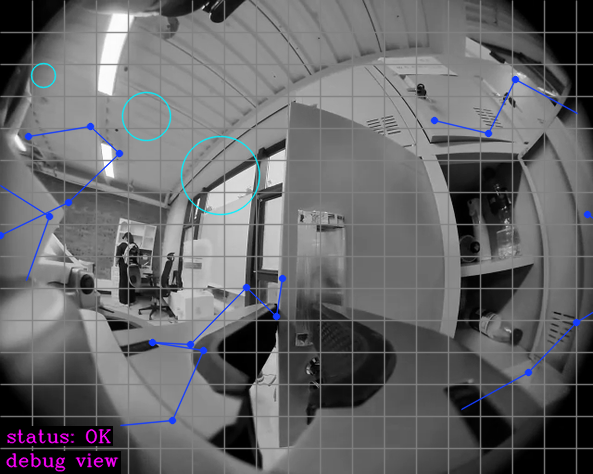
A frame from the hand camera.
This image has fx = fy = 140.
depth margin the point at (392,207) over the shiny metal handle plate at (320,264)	0.03 meters
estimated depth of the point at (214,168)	2.09 meters
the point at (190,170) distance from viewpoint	2.30 meters
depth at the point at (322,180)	0.11 meters
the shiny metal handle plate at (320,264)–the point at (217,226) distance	2.35 meters
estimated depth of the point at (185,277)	1.08 meters
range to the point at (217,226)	2.08 meters
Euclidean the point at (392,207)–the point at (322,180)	0.08 meters
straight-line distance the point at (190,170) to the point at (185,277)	2.34 meters
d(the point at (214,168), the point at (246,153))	0.75 meters
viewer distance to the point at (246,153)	1.78 meters
